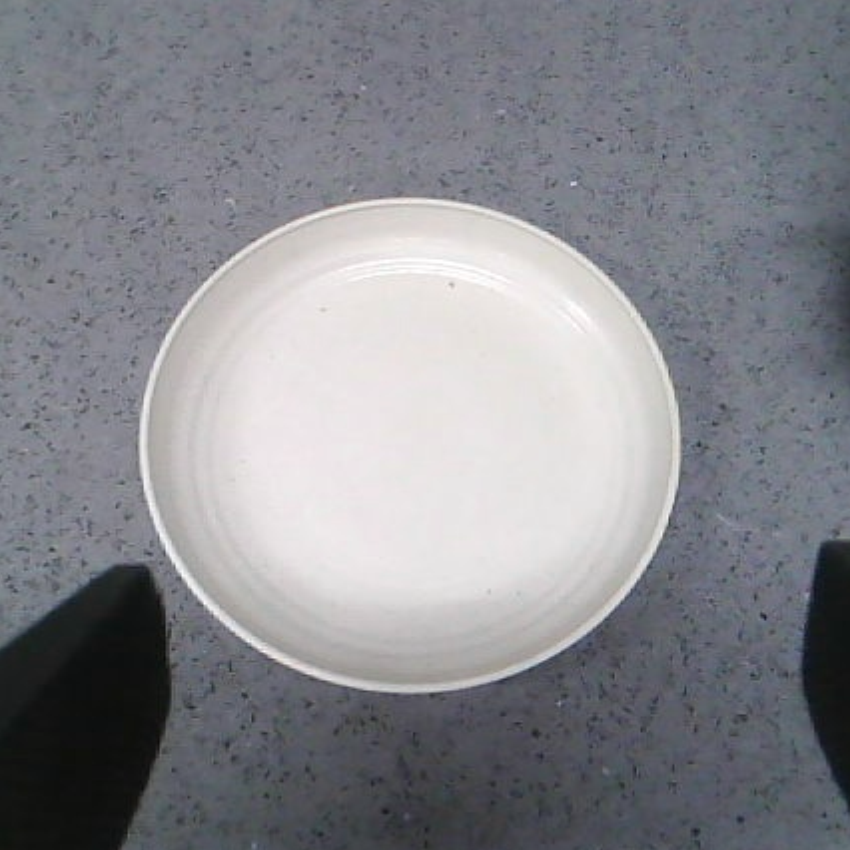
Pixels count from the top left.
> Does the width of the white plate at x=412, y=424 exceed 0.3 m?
No
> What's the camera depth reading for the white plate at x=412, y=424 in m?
I'd estimate 0.375 m.
